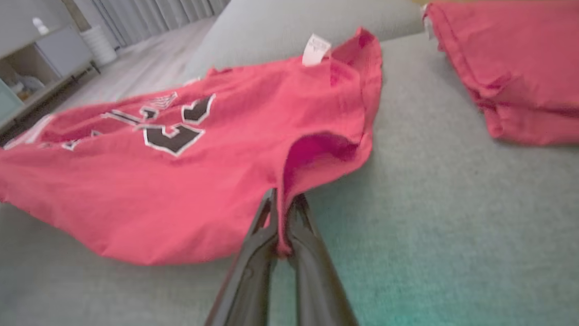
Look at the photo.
Input: How far does point x=525, y=91 lie from the point of view of this shot in cm? Roughly is fine.
Output: About 14 centimetres from the camera.
Input: Estimate depth: point x=104, y=199. (Unit: cm) Roughly is fine.
Output: Roughly 16 centimetres from the viewpoint.
Input: Give an estimate of the distance between point x=104, y=199 and point x=294, y=92. (Unit: cm) Roughly is fine.
Output: Looks like 16 centimetres.
Input: I'd like the distance from the camera to point x=540, y=109. (Unit: cm) Roughly is fine.
Output: 14 centimetres from the camera.
Input: Please identify which of point x=85, y=196 and point x=294, y=92 is nearest the camera.
Output: point x=85, y=196
Input: Next, the distance between point x=134, y=281 and point x=554, y=122. (Unit: cm) Roughly is fine.
Output: roughly 26 centimetres
